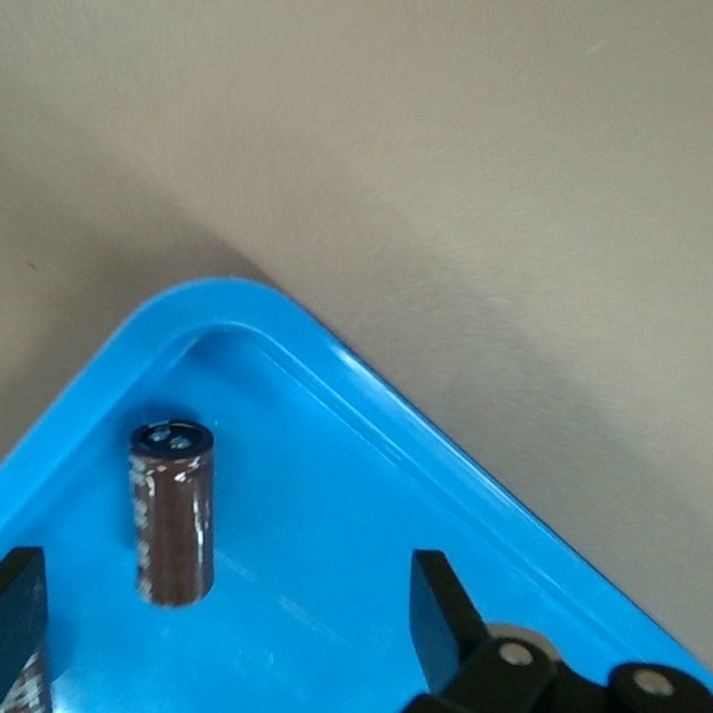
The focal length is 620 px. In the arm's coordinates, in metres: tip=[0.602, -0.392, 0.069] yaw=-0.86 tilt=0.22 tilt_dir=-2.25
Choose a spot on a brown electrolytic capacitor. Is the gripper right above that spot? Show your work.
Brown electrolytic capacitor: pixel (173, 512)
Where the gripper would land: (231, 456)
Error right in the image ~ -0.019 m
Error up in the image ~ -0.005 m
Image right, in the arm's axes = (cos(yaw), sin(yaw)) = (cos(-0.86), sin(-0.86)) = (0.652, -0.758)
Image up, in the arm's axes = (-sin(yaw), cos(yaw)) = (0.758, 0.652)
Move = error right * image right + error up * image up = -0.019 * (0.652, -0.758) + (-0.005) * (0.758, 0.652) = (-0.016, 0.011) m
New position = tip + move = (0.602, -0.392) + (-0.016, 0.011) = (0.586, -0.381) m
Length of the move = sqrt((-0.016)**2 + 0.011**2) = 0.019 m
Lined up (within 0.02 m)? 0.019 < 0.02, so yes
